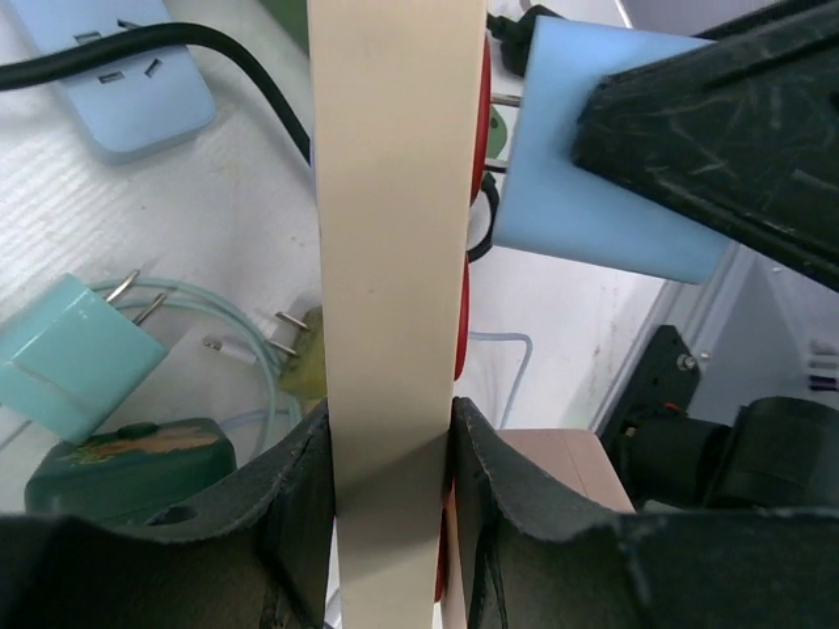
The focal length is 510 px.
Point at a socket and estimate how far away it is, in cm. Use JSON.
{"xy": [144, 104], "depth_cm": 17.5}
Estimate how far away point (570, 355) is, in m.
0.35
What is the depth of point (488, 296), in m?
0.30
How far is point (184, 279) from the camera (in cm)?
20.9
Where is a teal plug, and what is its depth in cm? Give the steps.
Position in the image: (74, 357)
Edges: (33, 302), (129, 393)
Span in the image = √((129 − 33)² + (393 − 302)²) = 132 px
Actual span ≈ 4.1 cm
Distance from the camera = focal length × actual span / span in the image = 510 × 4.1 / 132 = 15.8 cm
